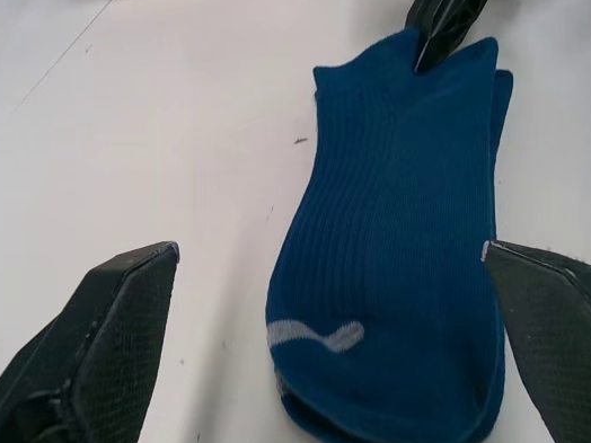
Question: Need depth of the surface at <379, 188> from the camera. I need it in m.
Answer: Roughly 0.195 m.

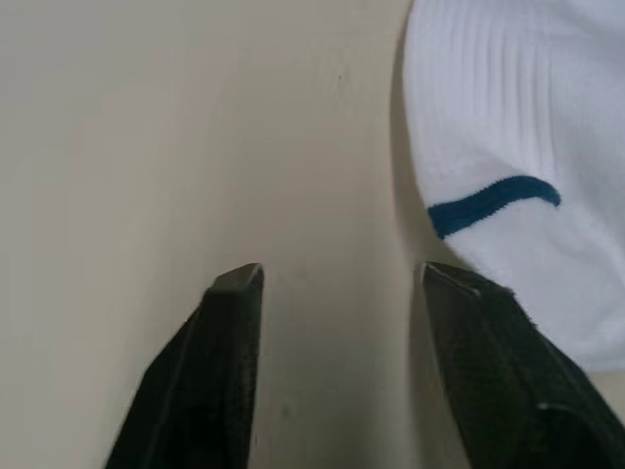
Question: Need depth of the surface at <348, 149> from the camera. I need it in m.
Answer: Roughly 0.123 m.

